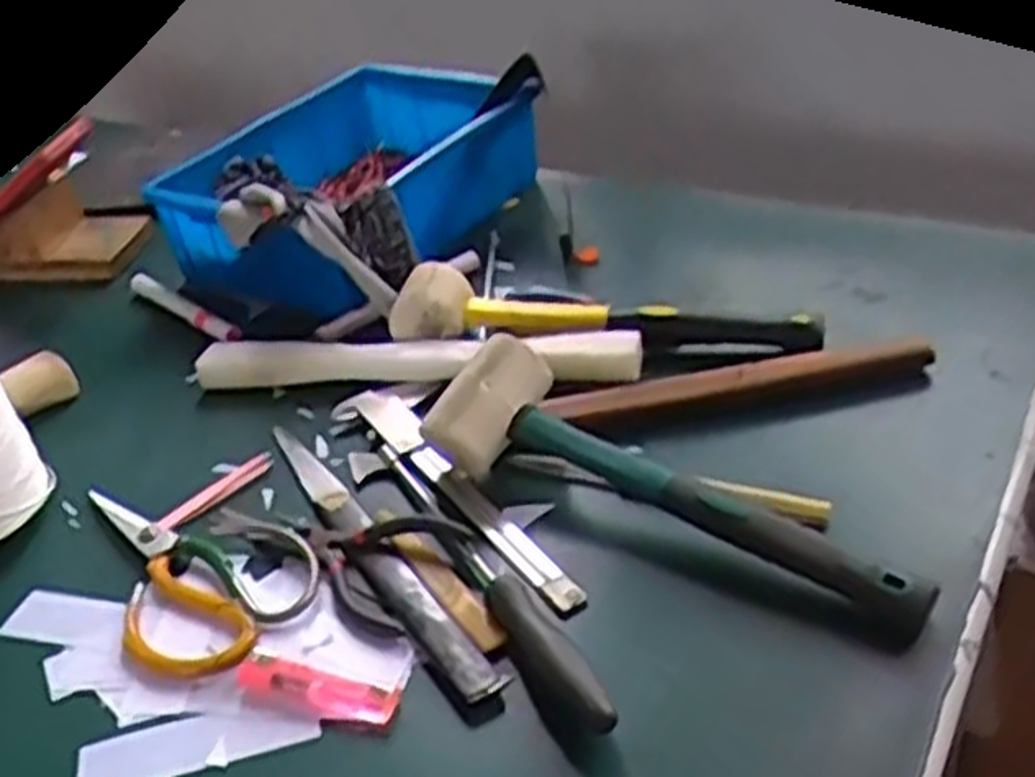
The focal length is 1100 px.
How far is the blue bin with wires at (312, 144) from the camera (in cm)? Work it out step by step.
Edges: (179, 269), (543, 82)
Actual span ≈ 33.8 cm
Span in pixels = √((543 - 179)² + (269 - 82)²) = 409 px
Depth = focal length × actual span / span in pixels = 1100 × 33.8 / 409 = 90.9 cm
